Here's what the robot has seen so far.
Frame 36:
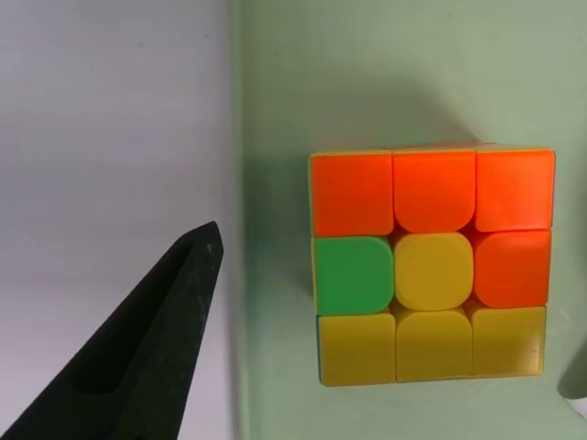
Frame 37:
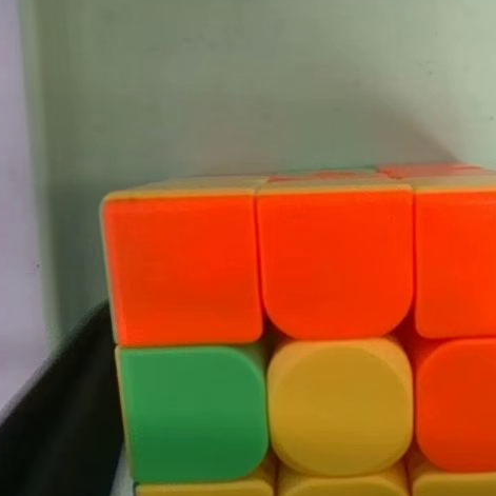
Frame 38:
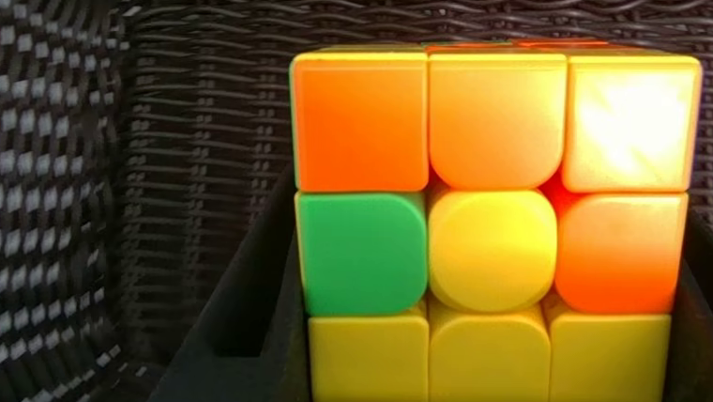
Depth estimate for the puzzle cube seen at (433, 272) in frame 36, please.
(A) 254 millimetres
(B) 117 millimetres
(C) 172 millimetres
B
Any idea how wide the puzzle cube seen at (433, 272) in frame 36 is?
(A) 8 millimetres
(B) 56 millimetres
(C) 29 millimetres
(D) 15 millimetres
B
